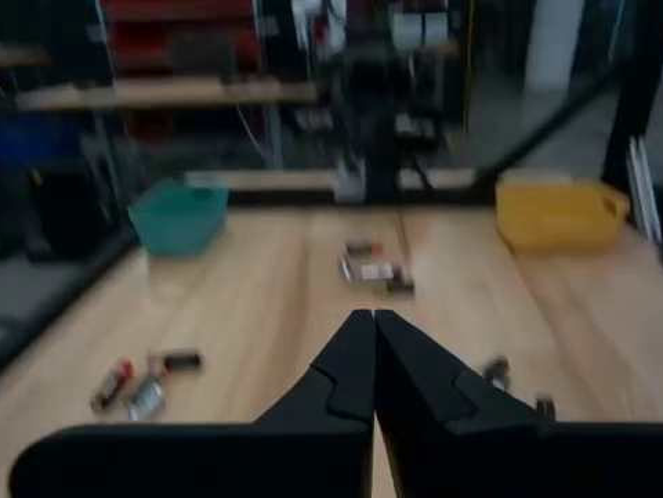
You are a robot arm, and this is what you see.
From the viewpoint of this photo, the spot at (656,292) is 498mm away.
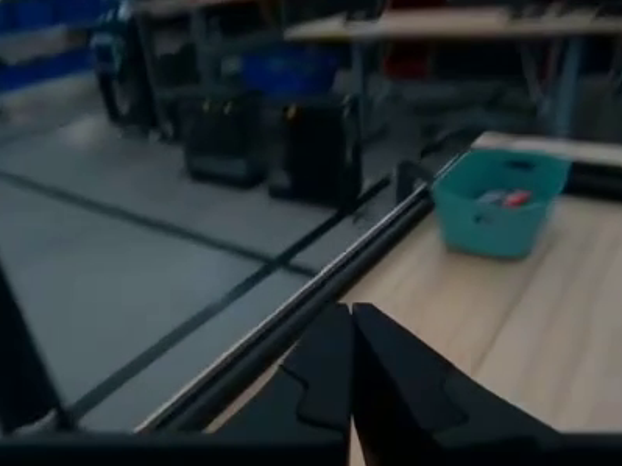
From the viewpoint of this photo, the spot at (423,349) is 80mm away.
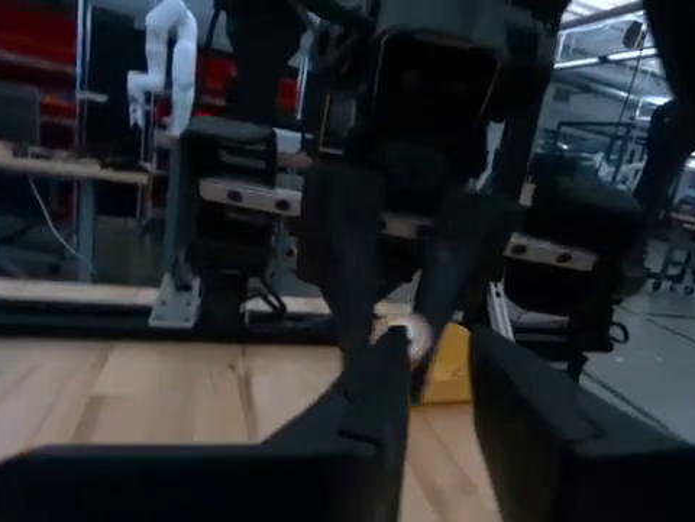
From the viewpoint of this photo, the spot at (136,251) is 3483mm away.
